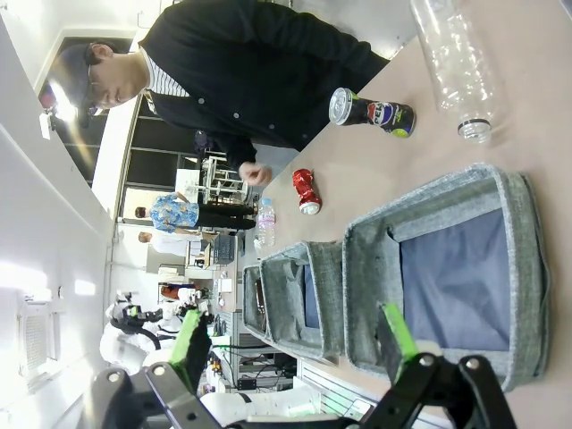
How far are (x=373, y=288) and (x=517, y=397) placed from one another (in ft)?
0.92

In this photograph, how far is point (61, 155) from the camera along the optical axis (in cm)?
277.6

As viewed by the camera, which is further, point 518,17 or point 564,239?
point 518,17

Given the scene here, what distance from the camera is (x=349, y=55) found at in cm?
71.3

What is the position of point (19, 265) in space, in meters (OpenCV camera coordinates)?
(-2.263, 0.373, 2.029)

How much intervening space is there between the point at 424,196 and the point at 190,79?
630 mm

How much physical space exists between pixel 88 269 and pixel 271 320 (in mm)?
4243

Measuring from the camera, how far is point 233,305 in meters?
2.33

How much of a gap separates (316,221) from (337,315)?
11.80 inches

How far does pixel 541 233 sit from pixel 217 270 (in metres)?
2.82

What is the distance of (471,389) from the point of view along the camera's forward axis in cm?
7.9

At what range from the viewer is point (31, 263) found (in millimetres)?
2272

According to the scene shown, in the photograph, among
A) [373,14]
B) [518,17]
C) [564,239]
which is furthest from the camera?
[373,14]

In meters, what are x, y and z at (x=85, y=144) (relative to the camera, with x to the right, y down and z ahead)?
(-3.530, -1.358, 4.762)

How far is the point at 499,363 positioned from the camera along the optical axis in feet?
0.90

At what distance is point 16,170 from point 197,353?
9.421 ft

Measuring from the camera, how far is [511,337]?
0.21m

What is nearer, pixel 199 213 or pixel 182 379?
pixel 182 379

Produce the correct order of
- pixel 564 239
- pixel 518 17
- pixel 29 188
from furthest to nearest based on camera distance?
pixel 29 188 → pixel 518 17 → pixel 564 239

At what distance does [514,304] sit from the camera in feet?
0.69

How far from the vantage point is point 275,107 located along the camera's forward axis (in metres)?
0.80

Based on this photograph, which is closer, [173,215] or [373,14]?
[373,14]

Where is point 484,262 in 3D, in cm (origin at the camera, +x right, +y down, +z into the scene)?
(23.1, 4.7, 32.4)
